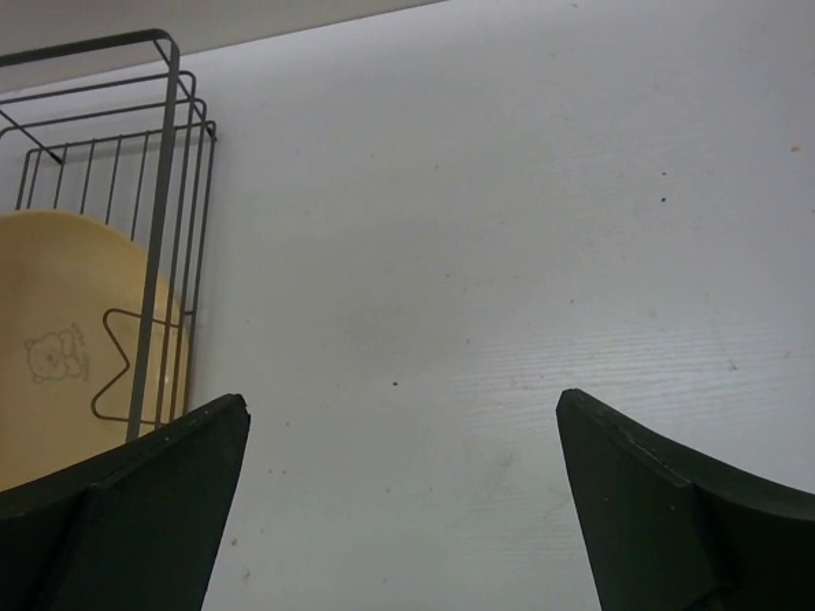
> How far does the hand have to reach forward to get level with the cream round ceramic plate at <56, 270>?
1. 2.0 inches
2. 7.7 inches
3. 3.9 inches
2. 7.7 inches
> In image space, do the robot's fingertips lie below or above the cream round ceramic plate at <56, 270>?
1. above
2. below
2. below
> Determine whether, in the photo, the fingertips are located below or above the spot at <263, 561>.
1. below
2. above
2. above
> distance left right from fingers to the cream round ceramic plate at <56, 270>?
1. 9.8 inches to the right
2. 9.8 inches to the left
2. 9.8 inches to the left
